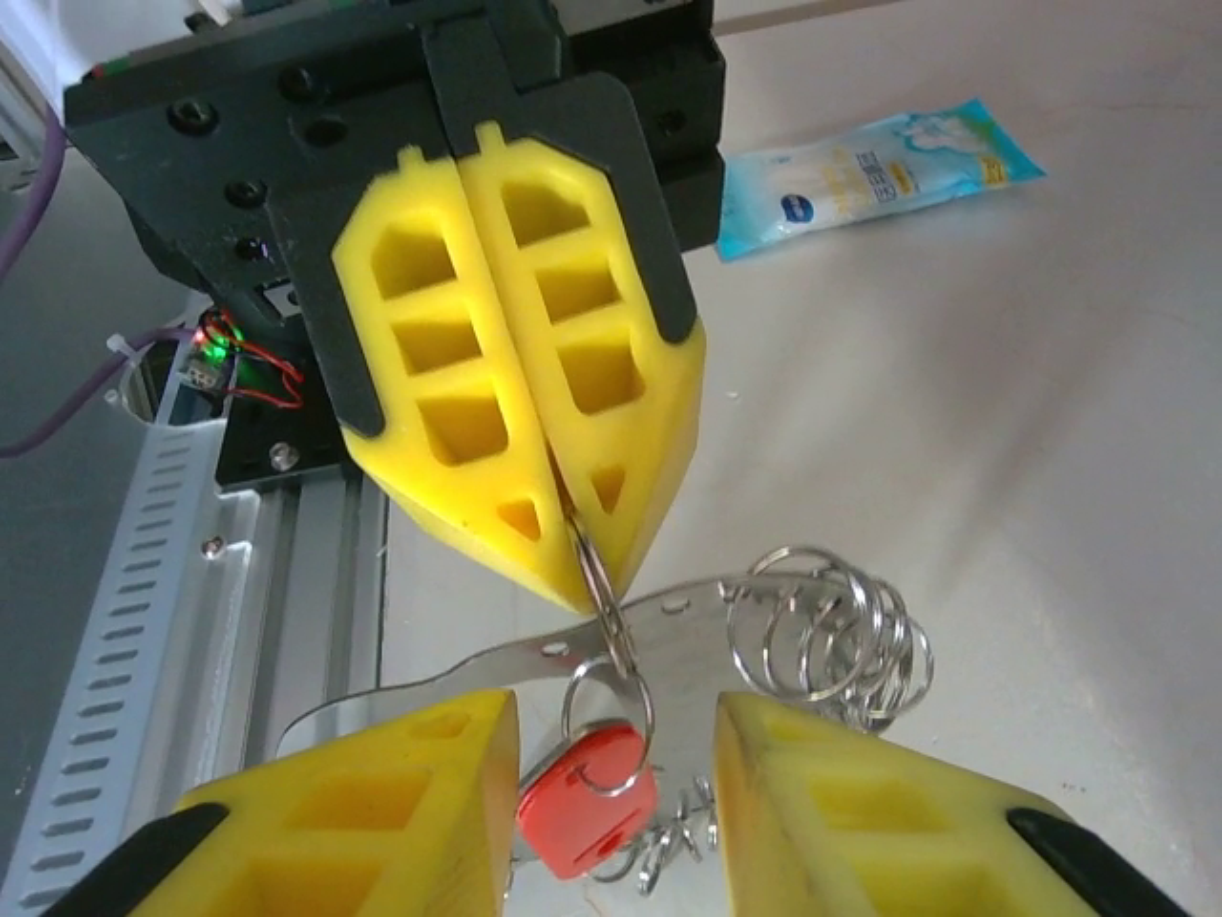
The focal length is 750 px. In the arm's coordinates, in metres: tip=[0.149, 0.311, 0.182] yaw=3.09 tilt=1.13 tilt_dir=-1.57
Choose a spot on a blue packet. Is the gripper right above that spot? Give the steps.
Blue packet: pixel (913, 161)
Where the gripper would land: (675, 911)
Error right in the picture ≈ 0.150 m
Error up in the picture ≈ 0.353 m
Picture right, in the arm's axes = (cos(yaw), sin(yaw)) = (cos(3.09), sin(3.09)) = (-0.999, 0.052)
Picture up, in the arm's axes = (-sin(yaw), cos(yaw)) = (-0.052, -0.999)
Move = error right × picture right + error up × picture up = 0.150 × (-0.999, 0.052) + 0.353 × (-0.052, -0.999) = (-0.168, -0.345) m
Goal = tip + move = (0.149, 0.311) + (-0.168, -0.345) = (-0.019, -0.034) m
Length of the move = √((-0.168)² + (-0.345)²) = 0.384 m
Lined up (within 0.02 m)? 0.384 ≥ 0.02, so no
